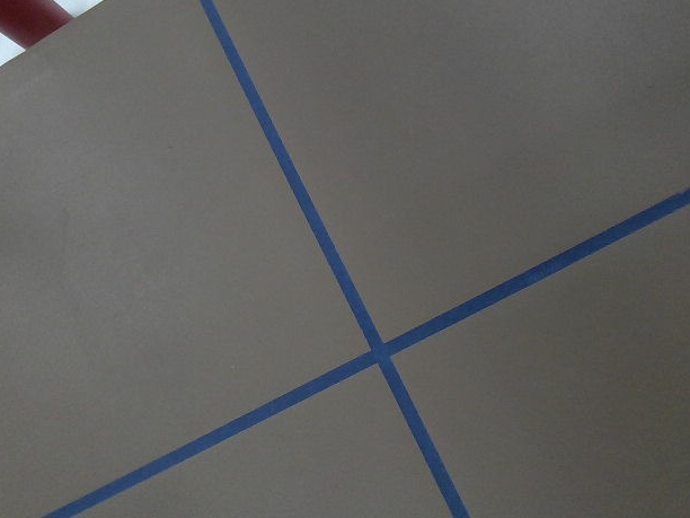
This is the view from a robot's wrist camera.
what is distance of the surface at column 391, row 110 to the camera 394 mm
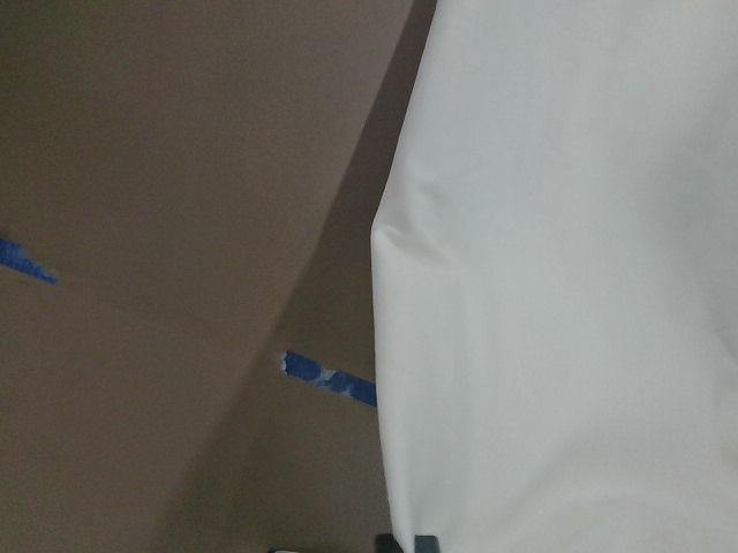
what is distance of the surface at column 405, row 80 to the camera 243 mm
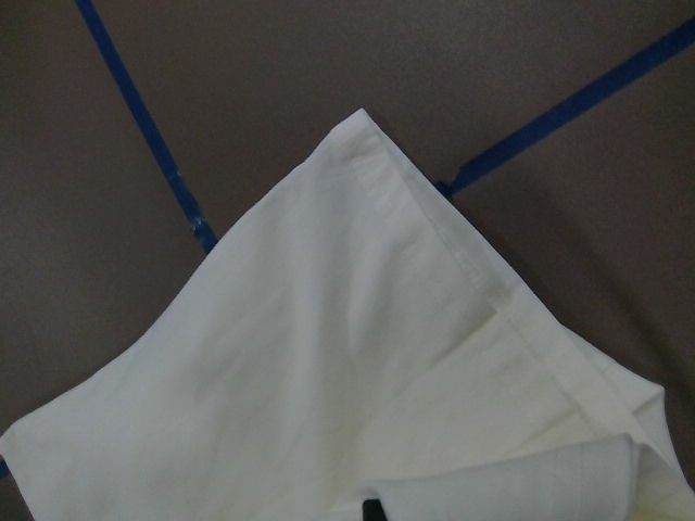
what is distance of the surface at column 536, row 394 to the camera 224 mm
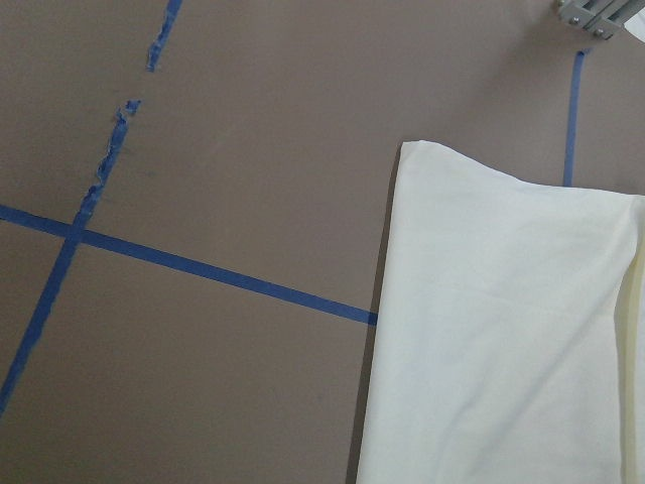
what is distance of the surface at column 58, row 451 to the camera 296 mm
